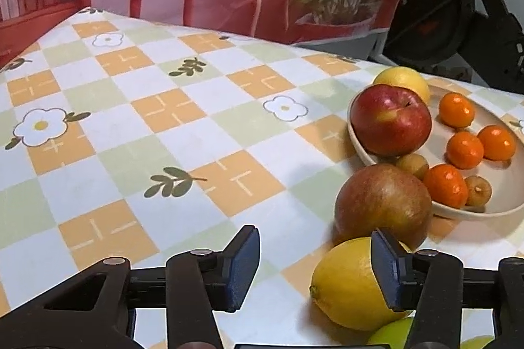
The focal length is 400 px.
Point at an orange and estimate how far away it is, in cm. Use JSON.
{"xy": [446, 184], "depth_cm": 28.9}
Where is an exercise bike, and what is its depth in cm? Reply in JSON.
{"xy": [437, 21], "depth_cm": 132.4}
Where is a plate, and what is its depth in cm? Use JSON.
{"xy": [514, 181], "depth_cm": 34.9}
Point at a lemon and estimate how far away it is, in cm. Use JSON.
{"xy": [343, 287], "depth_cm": 19.8}
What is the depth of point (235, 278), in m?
0.106
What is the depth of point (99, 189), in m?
0.262
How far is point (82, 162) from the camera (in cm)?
27.6
